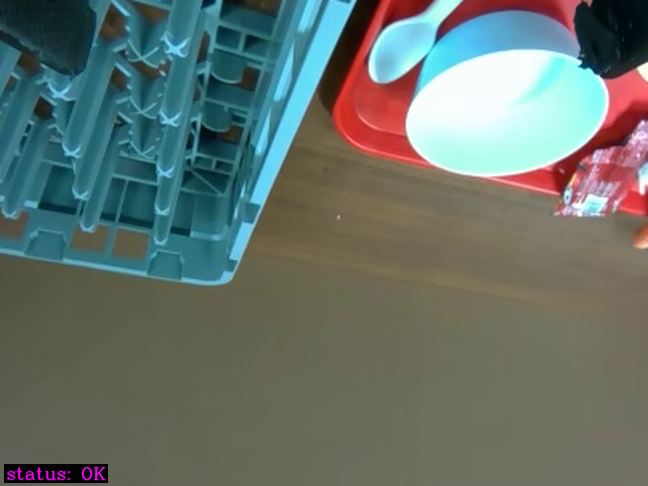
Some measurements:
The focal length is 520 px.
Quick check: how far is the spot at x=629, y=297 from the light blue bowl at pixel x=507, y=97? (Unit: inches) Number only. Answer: 19.4
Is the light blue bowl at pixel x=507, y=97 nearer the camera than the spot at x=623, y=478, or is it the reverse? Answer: light blue bowl at pixel x=507, y=97
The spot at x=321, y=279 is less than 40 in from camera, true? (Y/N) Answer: Y
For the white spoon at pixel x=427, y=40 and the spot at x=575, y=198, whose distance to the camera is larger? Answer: spot at x=575, y=198
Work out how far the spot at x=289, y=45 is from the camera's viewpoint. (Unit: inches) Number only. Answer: 10.2
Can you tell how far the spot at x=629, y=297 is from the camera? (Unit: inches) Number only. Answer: 27.8
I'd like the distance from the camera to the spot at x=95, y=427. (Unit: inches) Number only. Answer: 20.4
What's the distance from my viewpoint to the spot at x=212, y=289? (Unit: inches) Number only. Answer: 24.0
